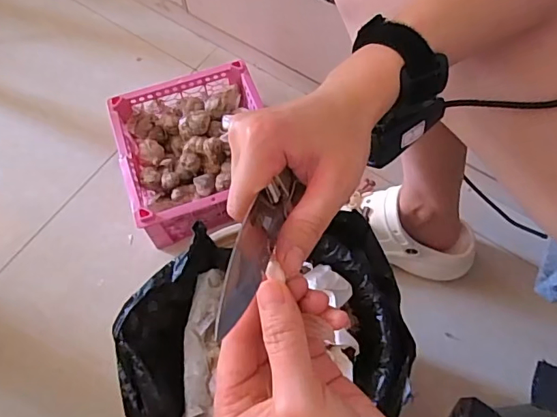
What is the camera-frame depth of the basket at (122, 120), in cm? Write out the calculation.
Opposite edges: (174, 78), (219, 229)
Physical span parallel to the image plane ≈ 24.4 cm
Apparent span = √((219 - 174)² + (229 - 78)²) = 158 px
Focal length ≈ 480 px
Depth = focal length · physical span / apparent span = 480 · 24.4 / 158 = 74.1 cm
